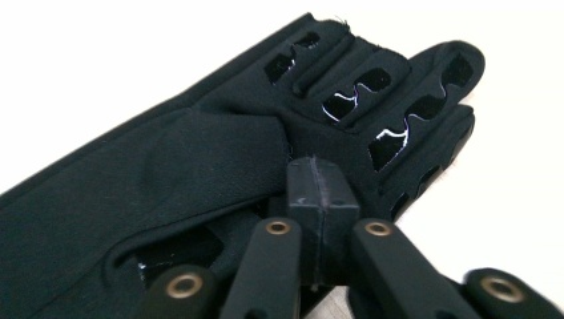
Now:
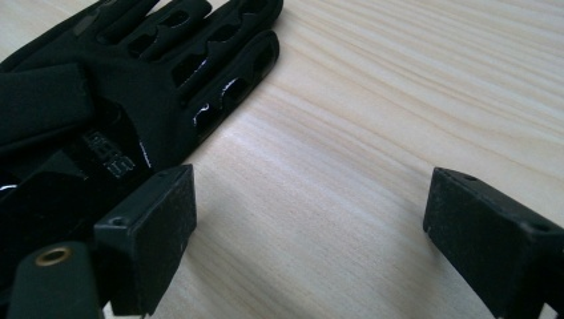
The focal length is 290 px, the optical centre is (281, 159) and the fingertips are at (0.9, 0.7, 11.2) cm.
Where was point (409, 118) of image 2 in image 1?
out of view
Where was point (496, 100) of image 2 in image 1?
out of view
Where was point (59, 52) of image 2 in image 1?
[250, 95]
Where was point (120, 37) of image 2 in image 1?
[308, 87]
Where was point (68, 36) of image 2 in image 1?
[255, 75]
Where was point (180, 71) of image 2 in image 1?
[378, 149]
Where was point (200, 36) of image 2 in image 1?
[394, 103]
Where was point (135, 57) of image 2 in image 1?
[328, 120]
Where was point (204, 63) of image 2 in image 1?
[405, 144]
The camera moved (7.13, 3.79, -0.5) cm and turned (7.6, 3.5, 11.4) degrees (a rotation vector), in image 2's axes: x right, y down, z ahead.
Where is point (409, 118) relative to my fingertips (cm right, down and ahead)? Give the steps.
In image 1: out of view, so can't triangulate
Depth by eye ≈ 12.6 cm
Right of the camera = (x - centre x) · depth / focal length = (409 - 281) · 12.6 / 290 = 5.6 cm
Down from the camera = (y - centre y) · depth / focal length = (118 - 159) · 12.6 / 290 = -1.8 cm
Offset = (right, down, depth) - fingertips = (5.6, -1.8, 12.6) - (0.9, 0.7, 11.2) = (4.7, -2.5, 1.4) cm
If I closed now, would that point be between the fingertips? no
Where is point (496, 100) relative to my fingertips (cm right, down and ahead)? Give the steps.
In image 1: out of view, so can't triangulate
Depth by eye ≈ 13.1 cm
Right of the camera = (x - centre x) · depth / focal length = (496 - 281) · 13.1 / 290 = 9.7 cm
Down from the camera = (y - centre y) · depth / focal length = (100 - 159) · 13.1 / 290 = -2.7 cm
Offset = (right, down, depth) - fingertips = (9.7, -2.7, 13.1) - (0.9, 0.7, 11.2) = (8.8, -3.4, 1.9) cm
If I closed now, would that point be between the fingertips? no
